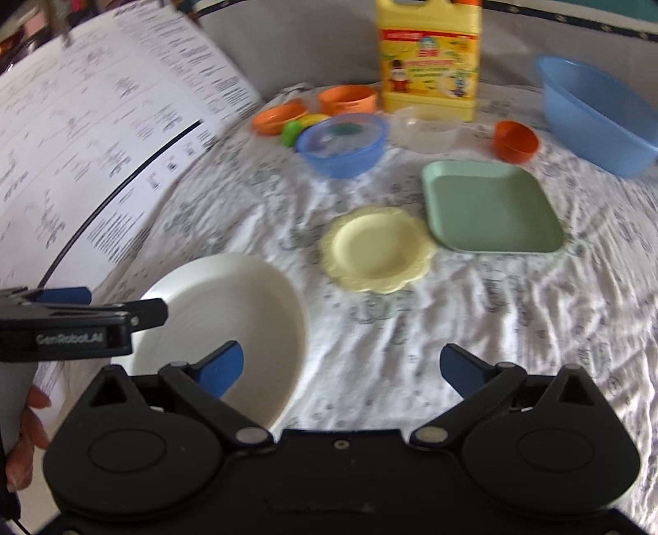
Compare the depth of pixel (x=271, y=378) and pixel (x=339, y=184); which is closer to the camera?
pixel (x=271, y=378)
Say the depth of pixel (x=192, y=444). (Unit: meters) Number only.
0.048
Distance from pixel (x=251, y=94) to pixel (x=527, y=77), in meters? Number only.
0.604
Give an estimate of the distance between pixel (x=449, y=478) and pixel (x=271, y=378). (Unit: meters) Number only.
0.168
